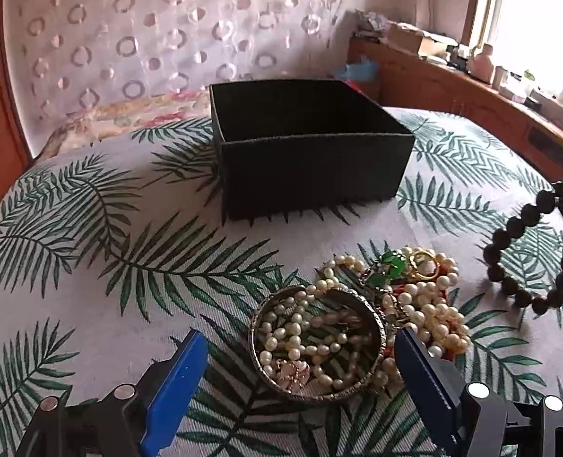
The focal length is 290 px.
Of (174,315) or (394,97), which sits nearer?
(174,315)

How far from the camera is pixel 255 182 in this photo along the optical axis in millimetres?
171

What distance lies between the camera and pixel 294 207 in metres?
0.193

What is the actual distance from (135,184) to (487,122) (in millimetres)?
1477

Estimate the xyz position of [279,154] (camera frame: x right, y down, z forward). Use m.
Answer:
(-0.002, -0.042, 0.160)

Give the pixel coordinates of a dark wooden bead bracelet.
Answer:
(533, 256)

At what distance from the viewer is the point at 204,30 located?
5.117 feet

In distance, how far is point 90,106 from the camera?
1574 millimetres

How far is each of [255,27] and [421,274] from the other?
2076 mm

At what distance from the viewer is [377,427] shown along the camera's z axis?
0.325ft

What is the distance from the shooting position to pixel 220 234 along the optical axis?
180mm

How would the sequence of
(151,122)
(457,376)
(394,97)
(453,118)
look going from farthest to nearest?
(394,97) → (151,122) → (453,118) → (457,376)

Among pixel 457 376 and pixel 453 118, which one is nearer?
pixel 457 376

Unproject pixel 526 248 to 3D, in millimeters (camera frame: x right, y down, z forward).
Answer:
(210, 11, 184)

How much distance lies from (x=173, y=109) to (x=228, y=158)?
1.151 m

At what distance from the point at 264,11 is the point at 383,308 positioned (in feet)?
6.935

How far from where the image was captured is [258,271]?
6.30 inches

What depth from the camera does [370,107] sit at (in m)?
0.219
